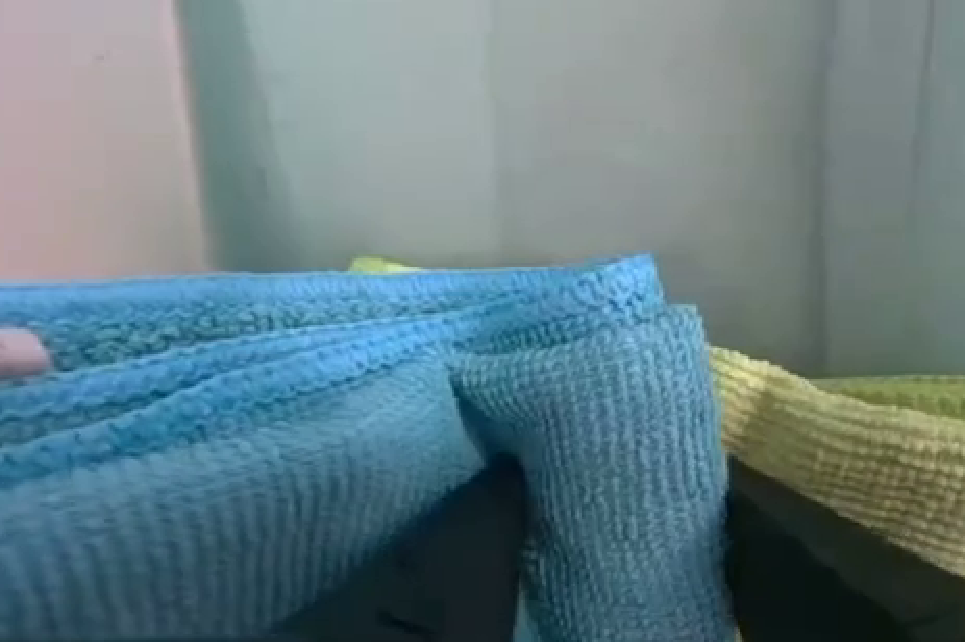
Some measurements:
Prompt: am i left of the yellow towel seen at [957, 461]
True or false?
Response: true

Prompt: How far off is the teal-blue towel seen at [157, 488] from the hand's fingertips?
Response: Approximately 2.6 inches.

